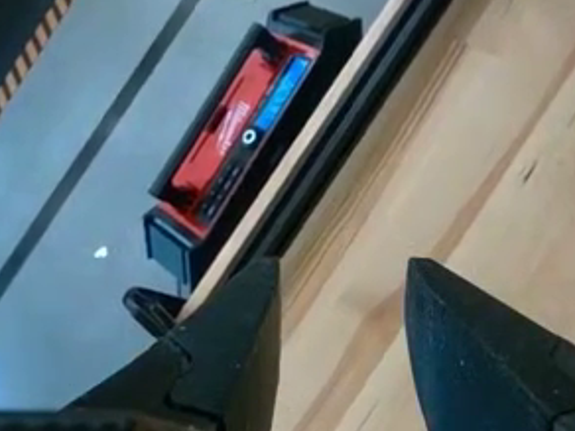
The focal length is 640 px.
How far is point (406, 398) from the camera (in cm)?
35.3
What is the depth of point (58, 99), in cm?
210.8
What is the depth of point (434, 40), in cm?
42.4
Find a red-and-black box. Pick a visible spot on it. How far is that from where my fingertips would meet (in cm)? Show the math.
Where the fingertips would meet: pixel (352, 288), depth ≈ 11.0 cm
Red-and-black box: pixel (292, 54), depth ≈ 109.6 cm
Forward = object depth - fingertip depth = 109.6 - 11.0 = 98.6 cm
Right of the fingertips ≈ -1.2 cm
Down from the fingertips ≈ -22.9 cm
Total distance = √(forward² + right² + down²) = √(98.6² + (-1.2)² + (-22.9)²) = 101.2 cm
